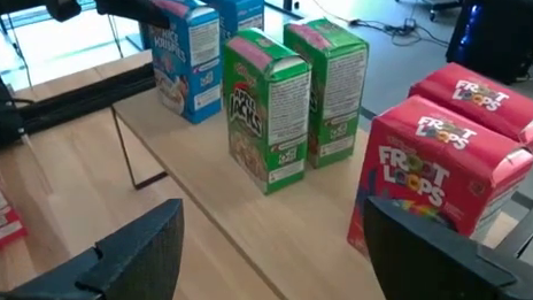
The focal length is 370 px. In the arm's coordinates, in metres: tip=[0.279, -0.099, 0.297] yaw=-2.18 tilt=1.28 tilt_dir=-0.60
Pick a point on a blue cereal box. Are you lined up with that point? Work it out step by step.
Blue cereal box: pixel (185, 44)
Going straight down, the gripper lands: below the picture
Error right in the picture ~ -0.070 m
Error up in the picture ~ 0.277 m
Picture right, in the arm's axes = (cos(yaw), sin(yaw)) = (cos(-2.18), sin(-2.18)) = (-0.572, -0.820)
Picture up, in the arm's axes = (-sin(yaw), cos(yaw)) = (0.820, -0.572)
Move = error right * picture right + error up * picture up = -0.070 * (-0.572, -0.820) + 0.277 * (0.820, -0.572) = (0.267, -0.101) m
Target = tip + move = (0.279, -0.099) + (0.267, -0.101) = (0.546, -0.200) m
Length of the move = sqrt(0.267**2 + (-0.101)**2) = 0.285 m
Lined up (within 0.02 m)? 0.285 >= 0.02, so no
